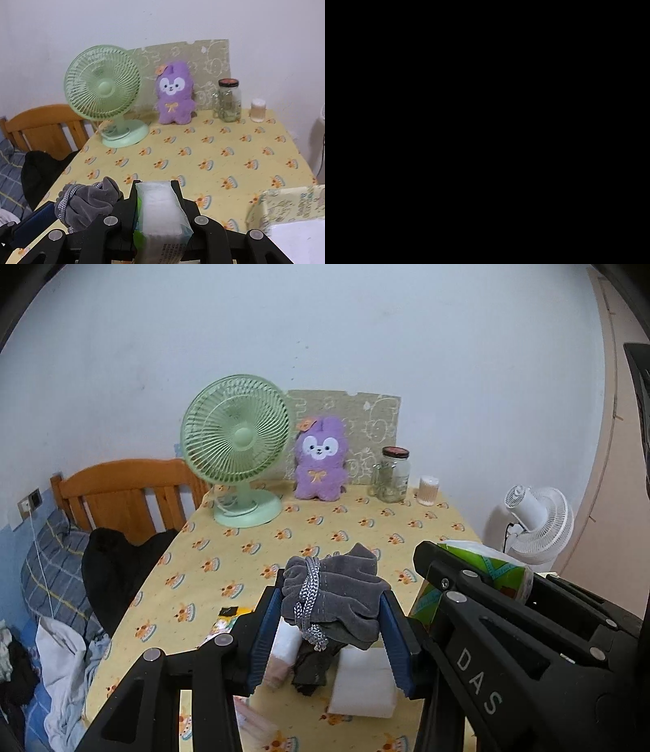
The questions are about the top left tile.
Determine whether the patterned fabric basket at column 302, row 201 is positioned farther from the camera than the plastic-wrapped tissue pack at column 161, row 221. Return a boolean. true
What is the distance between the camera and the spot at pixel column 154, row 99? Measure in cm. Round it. 74 centimeters or so.
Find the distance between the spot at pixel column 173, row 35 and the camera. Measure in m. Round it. That's 0.59 meters.
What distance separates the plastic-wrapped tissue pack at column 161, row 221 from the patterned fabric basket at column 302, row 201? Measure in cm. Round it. Approximately 27 centimeters.
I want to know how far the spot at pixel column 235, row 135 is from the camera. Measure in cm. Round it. It's about 53 centimeters away.
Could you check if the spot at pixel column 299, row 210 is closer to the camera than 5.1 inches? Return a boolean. false
